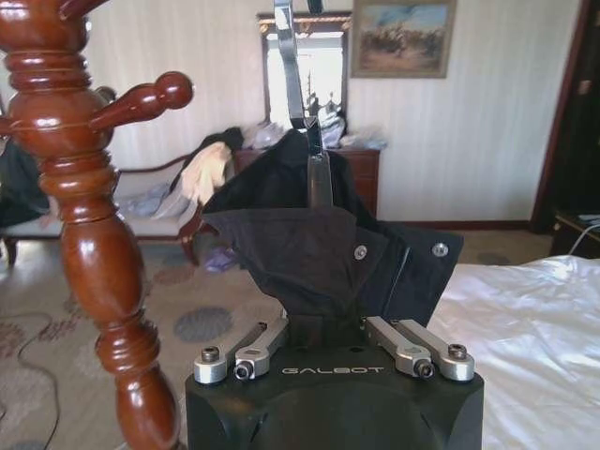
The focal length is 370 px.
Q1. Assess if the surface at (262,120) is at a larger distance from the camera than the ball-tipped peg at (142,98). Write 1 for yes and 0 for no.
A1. 1

